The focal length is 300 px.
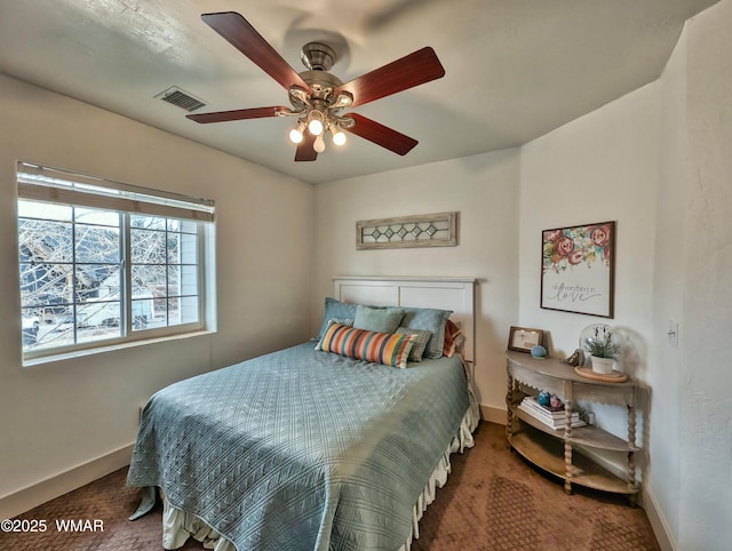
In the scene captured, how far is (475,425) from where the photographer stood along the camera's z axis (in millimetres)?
2543

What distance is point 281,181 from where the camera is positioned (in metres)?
3.24

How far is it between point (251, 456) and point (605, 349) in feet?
6.82

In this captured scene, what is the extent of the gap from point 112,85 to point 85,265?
1158mm

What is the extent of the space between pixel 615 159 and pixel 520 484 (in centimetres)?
215

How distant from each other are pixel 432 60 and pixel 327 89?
528 millimetres

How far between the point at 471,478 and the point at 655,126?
2.38 m

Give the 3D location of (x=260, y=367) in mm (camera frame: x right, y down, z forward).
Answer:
(-762, 663, 2141)

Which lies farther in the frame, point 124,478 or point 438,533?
point 124,478

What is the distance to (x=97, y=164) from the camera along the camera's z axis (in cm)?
195

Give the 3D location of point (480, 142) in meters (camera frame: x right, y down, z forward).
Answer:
(0.95, -1.10, 2.45)

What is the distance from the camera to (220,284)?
2664mm

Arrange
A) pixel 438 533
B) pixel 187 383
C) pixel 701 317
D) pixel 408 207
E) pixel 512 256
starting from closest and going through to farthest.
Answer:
1. pixel 701 317
2. pixel 438 533
3. pixel 187 383
4. pixel 512 256
5. pixel 408 207

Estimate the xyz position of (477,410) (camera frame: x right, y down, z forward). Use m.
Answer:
(0.99, 1.21, 2.65)

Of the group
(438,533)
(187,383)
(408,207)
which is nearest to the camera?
(438,533)

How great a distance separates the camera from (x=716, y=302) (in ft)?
4.03

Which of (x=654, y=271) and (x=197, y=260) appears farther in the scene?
(x=197, y=260)

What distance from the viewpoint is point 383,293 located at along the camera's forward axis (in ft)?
10.3

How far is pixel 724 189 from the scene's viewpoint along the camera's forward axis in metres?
1.21

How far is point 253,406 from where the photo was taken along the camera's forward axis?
5.09 feet

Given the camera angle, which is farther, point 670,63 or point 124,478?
point 124,478

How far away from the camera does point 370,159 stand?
9.34 ft

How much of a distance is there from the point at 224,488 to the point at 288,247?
2.41m
